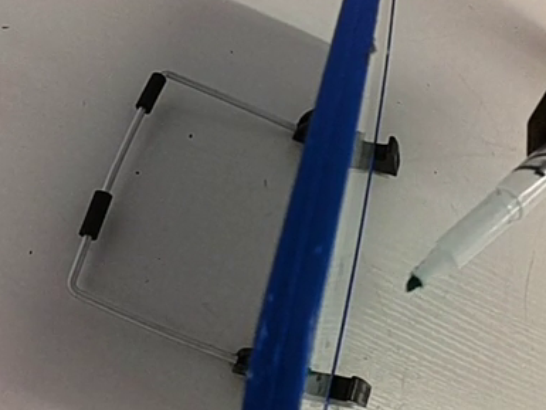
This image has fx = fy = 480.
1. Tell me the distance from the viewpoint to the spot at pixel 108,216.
Maybe 269 mm.
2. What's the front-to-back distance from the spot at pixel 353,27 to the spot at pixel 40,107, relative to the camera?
225 mm.
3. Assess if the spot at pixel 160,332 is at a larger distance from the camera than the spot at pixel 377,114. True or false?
false
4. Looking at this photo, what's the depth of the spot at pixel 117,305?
Depth: 249 mm.
